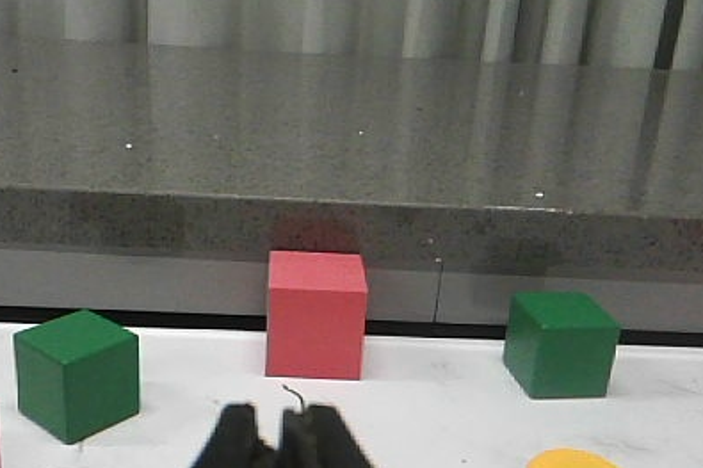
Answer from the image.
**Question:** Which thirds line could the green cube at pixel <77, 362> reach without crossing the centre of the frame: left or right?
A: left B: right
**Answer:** A

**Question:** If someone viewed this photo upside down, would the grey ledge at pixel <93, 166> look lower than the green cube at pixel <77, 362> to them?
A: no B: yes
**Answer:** B

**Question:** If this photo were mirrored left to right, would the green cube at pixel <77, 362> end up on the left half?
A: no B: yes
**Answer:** A

